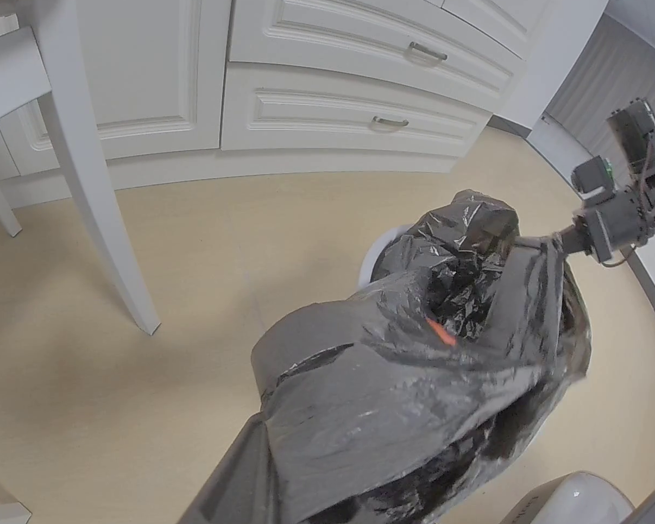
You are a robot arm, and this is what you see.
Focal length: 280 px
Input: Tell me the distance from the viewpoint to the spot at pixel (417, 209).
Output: 762 millimetres
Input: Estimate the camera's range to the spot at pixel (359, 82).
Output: 525 millimetres
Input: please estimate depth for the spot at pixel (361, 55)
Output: 464 millimetres
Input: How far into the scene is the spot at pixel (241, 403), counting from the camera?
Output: 346 millimetres
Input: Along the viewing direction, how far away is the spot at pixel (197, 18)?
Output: 307 millimetres
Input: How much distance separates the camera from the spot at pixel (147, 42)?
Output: 298 millimetres
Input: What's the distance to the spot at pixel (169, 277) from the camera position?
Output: 417 millimetres
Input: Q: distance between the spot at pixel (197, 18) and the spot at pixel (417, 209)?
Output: 657 millimetres
